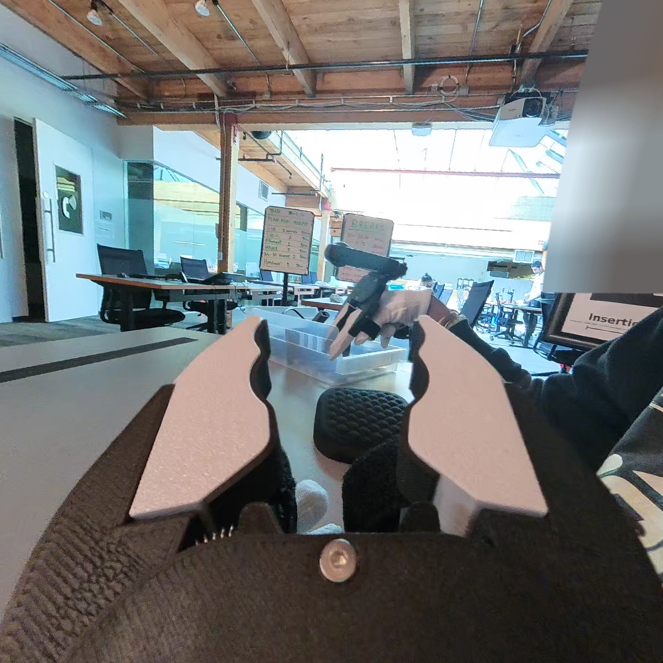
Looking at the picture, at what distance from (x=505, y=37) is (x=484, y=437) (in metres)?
4.63

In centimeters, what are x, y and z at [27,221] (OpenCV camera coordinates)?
(-374.3, -133.3, 414.8)

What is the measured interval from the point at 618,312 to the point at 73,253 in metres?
5.82

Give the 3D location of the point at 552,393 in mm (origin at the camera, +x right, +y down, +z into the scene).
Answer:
(257, 74, 356)

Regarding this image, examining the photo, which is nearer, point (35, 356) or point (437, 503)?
point (437, 503)

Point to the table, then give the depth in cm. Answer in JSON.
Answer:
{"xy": [65, 405], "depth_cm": 37.3}

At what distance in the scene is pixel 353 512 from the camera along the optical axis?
103 mm

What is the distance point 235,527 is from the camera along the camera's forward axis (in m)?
0.07

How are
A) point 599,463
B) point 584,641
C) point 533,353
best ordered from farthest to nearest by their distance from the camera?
point 533,353, point 599,463, point 584,641

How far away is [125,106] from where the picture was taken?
16.334 feet

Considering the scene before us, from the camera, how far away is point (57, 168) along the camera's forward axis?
14.026ft

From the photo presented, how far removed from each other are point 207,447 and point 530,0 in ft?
14.28

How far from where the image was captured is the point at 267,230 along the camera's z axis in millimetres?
1651

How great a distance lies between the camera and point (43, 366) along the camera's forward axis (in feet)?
1.64

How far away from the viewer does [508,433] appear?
0.237 ft

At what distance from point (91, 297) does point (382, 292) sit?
18.719ft

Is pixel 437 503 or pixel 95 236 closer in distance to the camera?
pixel 437 503

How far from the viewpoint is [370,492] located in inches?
3.94
